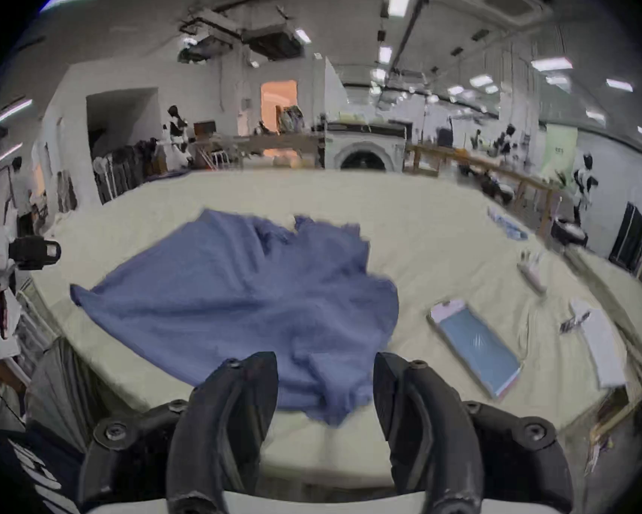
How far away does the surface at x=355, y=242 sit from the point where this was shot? About 0.407 metres.
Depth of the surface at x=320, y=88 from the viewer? About 4.918 metres.
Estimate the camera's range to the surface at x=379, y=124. About 1.326 metres.
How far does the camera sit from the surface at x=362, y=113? About 6.628 metres.
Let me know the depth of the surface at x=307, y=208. About 0.583 metres.
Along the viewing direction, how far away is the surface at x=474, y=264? About 0.366 metres.
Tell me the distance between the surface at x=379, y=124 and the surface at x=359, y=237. About 1.331 metres.
